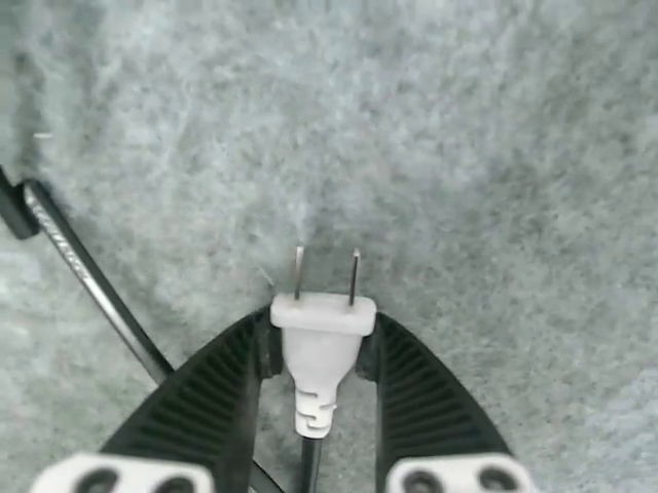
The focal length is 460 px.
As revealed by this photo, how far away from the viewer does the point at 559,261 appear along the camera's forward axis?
0.126 meters

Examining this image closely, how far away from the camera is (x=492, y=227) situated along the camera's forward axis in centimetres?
12.2

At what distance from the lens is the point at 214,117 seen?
0.360ft

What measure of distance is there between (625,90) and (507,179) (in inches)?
1.31

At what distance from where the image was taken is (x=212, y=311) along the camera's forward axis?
129 mm

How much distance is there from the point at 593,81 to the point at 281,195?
0.260 ft

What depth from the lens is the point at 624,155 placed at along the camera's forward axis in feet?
0.381

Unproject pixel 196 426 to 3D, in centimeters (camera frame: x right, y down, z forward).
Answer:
(-2.6, 3.3, 8.6)

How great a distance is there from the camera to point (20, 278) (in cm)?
12.1

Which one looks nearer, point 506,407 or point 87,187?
point 87,187

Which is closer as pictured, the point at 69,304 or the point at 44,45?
the point at 44,45

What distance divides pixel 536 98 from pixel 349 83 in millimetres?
44

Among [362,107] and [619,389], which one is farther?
[619,389]

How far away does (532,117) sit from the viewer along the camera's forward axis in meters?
0.112

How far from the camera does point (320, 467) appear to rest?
15.6cm

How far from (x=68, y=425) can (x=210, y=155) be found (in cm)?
9.4

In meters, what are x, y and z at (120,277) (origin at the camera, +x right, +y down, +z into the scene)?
(-0.058, 0.008, 0.124)

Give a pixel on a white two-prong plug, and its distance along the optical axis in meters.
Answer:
(320, 331), 0.118 meters
